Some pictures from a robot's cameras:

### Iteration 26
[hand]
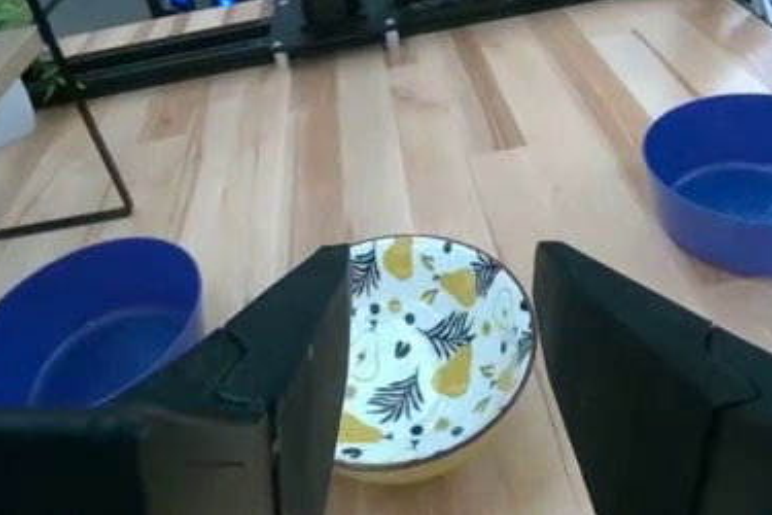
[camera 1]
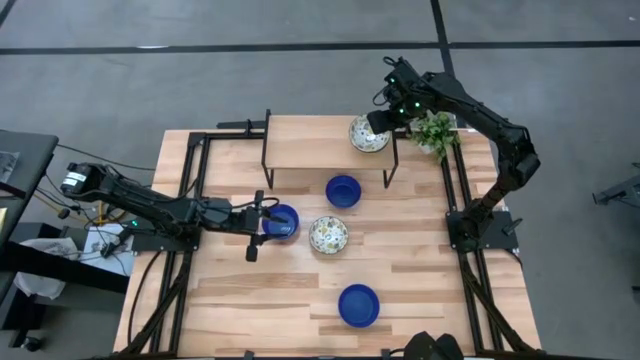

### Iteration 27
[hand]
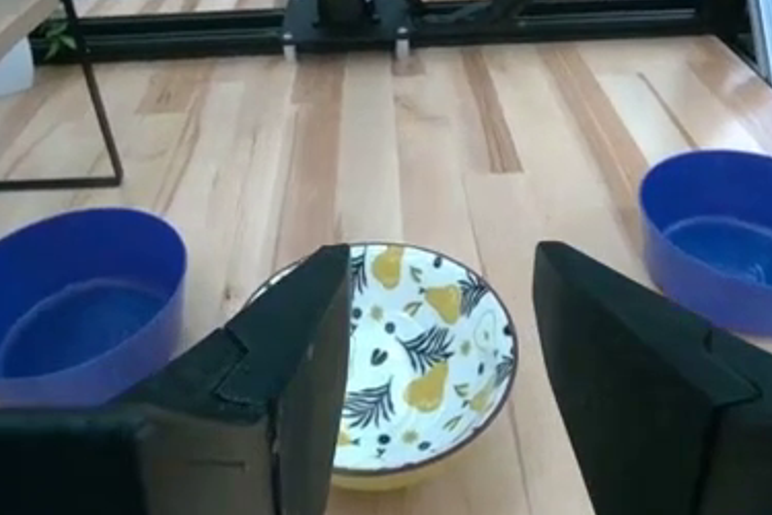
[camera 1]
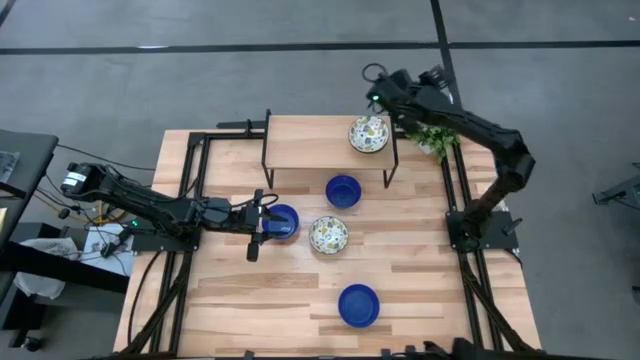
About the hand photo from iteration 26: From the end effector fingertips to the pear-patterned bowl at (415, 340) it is 23.2 cm.
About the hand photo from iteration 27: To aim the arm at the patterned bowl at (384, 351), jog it 1.3 cm left and 14.6 cm down.
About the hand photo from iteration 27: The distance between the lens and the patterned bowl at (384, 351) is 33.1 cm.
